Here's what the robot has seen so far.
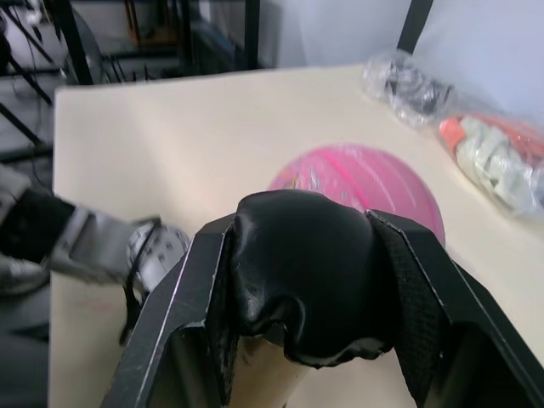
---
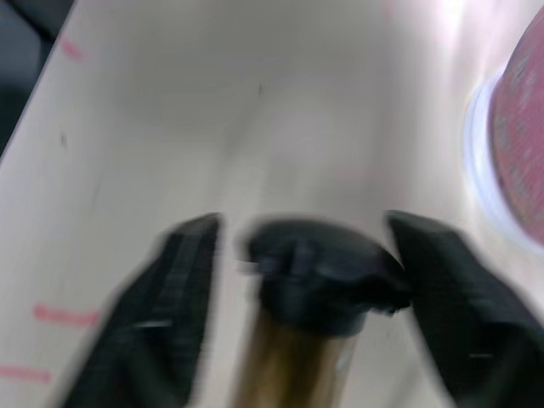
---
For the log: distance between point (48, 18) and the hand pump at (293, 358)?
~149 mm

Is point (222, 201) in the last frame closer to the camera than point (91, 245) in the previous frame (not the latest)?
Yes

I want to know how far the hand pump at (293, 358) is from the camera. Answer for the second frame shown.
~80 mm

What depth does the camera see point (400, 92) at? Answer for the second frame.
~188 mm

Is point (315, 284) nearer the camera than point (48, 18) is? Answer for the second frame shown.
Yes

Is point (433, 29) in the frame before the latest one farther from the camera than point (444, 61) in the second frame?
Yes

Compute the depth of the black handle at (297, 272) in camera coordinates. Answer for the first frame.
~68 mm

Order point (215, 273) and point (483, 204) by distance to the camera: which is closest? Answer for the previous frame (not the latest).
Point (215, 273)

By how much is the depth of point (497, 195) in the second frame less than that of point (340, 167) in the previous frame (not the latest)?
102 mm

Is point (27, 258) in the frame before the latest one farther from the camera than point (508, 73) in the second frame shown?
Yes

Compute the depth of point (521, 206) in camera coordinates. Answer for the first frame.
~491 mm

